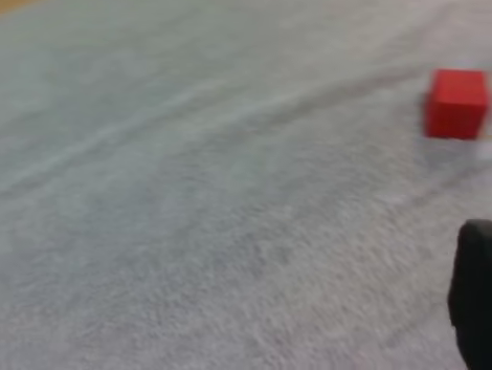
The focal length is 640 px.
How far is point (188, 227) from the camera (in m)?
0.460
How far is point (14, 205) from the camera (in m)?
0.498
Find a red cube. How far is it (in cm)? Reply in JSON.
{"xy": [460, 98], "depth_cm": 47.0}
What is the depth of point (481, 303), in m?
0.084
